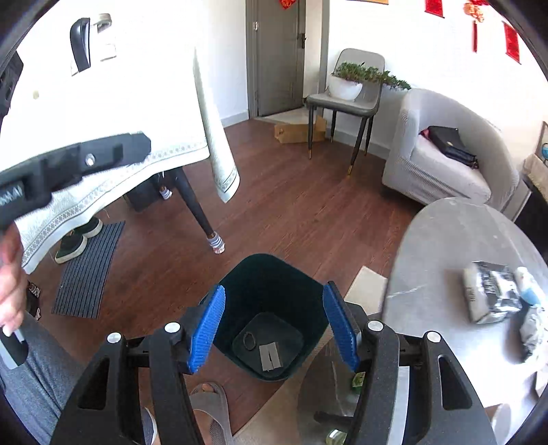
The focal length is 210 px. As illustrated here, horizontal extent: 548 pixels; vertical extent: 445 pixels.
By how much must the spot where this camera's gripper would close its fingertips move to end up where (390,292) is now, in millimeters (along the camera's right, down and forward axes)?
(84, 9, 3)

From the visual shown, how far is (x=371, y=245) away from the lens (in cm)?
83.3

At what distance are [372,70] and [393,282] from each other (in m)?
1.37

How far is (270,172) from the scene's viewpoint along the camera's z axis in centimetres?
122.8

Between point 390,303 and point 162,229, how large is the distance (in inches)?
38.94

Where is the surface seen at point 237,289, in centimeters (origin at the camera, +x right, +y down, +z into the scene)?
(-8.4, 13.8, 47.5)

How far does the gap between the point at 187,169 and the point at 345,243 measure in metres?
1.10

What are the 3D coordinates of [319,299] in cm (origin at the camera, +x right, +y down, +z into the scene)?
(9.7, 14.4, 42.0)

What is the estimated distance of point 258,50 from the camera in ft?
5.10

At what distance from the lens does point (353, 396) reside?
0.34m

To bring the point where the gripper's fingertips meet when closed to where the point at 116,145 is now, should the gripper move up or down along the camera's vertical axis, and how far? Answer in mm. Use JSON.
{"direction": "up", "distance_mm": 81}

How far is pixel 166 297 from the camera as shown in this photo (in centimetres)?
66.4

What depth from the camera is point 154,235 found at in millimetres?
874

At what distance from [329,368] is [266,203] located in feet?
2.58

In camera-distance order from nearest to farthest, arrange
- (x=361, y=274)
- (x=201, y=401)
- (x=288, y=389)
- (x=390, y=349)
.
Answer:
(x=390, y=349), (x=201, y=401), (x=288, y=389), (x=361, y=274)

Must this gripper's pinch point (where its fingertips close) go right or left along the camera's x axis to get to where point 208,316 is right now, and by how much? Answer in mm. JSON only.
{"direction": "left", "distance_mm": 31}

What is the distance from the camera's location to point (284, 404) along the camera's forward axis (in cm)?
43.1

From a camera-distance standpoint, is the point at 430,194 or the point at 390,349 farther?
the point at 430,194

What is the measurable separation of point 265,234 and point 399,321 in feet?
2.54

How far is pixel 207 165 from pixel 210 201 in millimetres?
416

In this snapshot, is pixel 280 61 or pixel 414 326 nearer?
pixel 414 326

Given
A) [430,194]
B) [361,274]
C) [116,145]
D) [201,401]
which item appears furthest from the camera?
[430,194]

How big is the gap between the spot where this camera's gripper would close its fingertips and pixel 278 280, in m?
0.37

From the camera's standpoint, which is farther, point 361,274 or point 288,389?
point 361,274

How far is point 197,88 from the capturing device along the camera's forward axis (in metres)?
0.36

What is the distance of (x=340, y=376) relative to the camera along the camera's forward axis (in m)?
0.39

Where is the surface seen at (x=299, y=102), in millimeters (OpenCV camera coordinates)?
(342, -1698, 2390)
